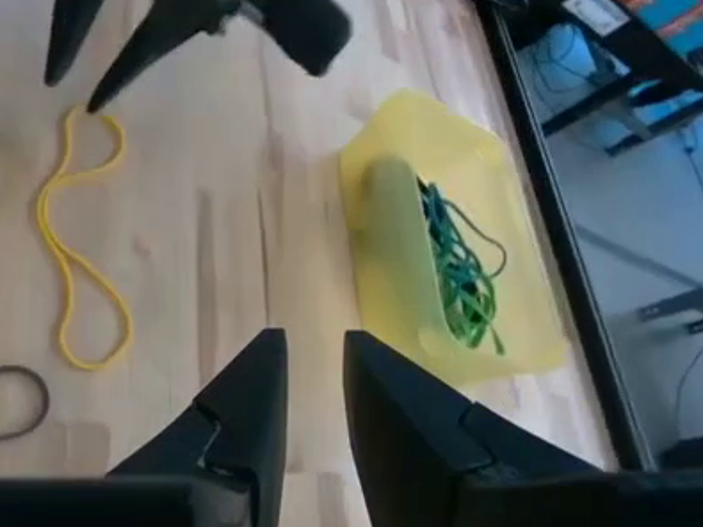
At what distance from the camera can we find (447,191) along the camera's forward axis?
18.93 inches

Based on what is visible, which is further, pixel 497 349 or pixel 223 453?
pixel 497 349

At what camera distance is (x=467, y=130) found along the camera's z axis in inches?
17.50

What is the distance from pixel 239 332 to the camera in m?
0.304

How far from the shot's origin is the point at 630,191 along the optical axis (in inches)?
138.85

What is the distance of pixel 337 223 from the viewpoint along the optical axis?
0.397 m

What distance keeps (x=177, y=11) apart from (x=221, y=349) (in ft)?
0.532

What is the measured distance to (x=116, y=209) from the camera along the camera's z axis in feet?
0.921

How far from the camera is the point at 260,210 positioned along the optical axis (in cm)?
35.1

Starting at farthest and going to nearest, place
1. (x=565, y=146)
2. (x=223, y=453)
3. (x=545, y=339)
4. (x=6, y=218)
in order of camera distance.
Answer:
1. (x=565, y=146)
2. (x=545, y=339)
3. (x=6, y=218)
4. (x=223, y=453)

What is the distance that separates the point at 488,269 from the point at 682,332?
3133mm

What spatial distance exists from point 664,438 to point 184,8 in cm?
280.6

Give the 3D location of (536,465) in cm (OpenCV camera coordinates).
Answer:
(1.9, 2.1, 6.4)

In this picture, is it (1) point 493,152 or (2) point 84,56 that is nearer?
(2) point 84,56

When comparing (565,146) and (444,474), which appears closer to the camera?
(444,474)

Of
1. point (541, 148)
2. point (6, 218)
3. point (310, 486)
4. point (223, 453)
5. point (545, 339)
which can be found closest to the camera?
point (223, 453)

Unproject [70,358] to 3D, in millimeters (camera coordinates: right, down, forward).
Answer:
(-121, 41, 236)

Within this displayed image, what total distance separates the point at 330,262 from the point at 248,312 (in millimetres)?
79

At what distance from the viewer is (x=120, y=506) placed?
3.2cm

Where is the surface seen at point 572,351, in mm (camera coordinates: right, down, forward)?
(196, 79, 551)

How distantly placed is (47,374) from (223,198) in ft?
0.479

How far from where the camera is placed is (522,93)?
0.688 m

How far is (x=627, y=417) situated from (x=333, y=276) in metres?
0.322
